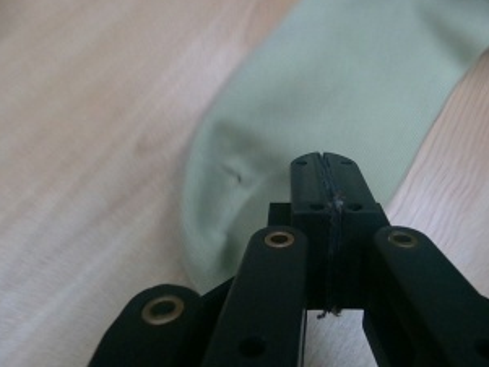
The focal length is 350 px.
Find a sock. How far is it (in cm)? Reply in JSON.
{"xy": [333, 91], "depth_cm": 13.3}
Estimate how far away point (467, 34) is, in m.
0.150
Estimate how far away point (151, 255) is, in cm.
10.2
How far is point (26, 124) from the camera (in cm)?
11.1
